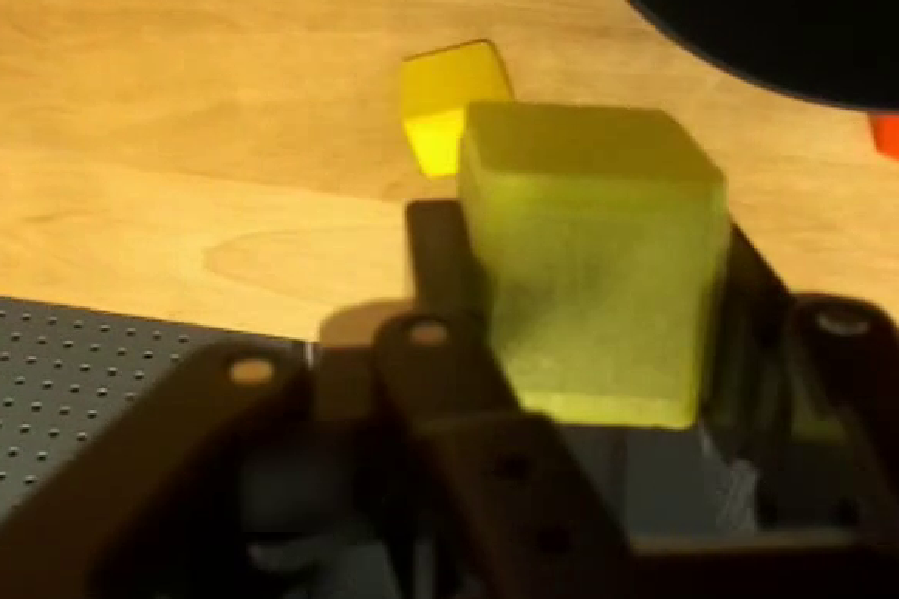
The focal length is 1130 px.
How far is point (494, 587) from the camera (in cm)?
8.1
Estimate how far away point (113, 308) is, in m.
0.41
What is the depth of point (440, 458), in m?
0.10
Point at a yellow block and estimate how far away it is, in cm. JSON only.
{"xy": [601, 291], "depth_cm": 14.2}
